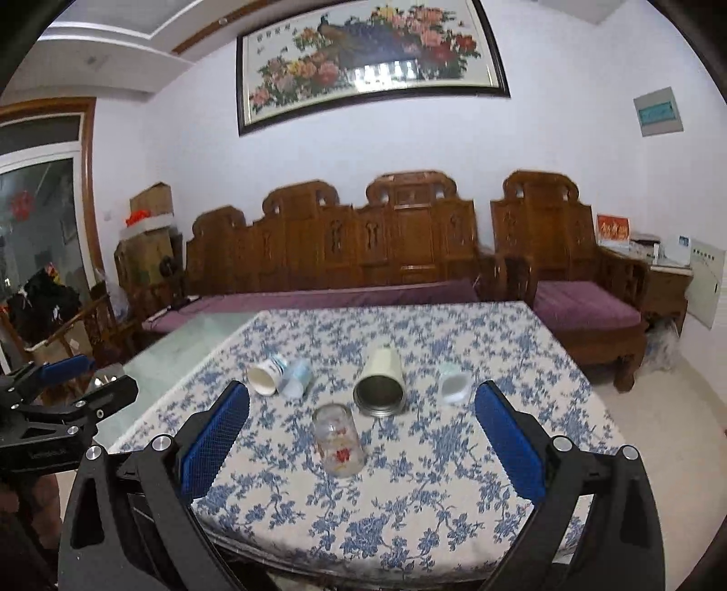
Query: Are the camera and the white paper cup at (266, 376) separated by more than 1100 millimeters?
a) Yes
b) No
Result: b
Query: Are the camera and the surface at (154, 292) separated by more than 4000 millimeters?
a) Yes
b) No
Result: b
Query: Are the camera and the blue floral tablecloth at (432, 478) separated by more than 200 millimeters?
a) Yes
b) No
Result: a
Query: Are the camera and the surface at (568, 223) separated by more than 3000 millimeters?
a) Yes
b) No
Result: b
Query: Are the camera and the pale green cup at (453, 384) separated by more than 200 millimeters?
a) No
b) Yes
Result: b
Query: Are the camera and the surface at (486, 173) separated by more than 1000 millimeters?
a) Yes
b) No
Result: a
